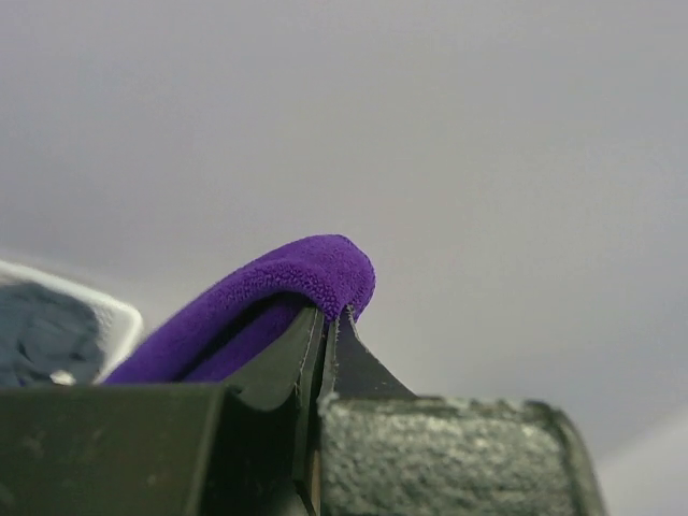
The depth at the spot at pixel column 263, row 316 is 15 centimetres.
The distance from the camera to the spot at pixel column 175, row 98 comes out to 46 centimetres.
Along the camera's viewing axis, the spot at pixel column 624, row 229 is 53 centimetres out.
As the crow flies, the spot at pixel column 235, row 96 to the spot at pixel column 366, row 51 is 15 centimetres.
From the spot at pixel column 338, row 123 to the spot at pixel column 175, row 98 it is 18 centimetres.
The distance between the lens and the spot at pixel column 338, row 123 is 46 centimetres.
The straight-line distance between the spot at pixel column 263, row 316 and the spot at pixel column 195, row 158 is 41 centimetres.
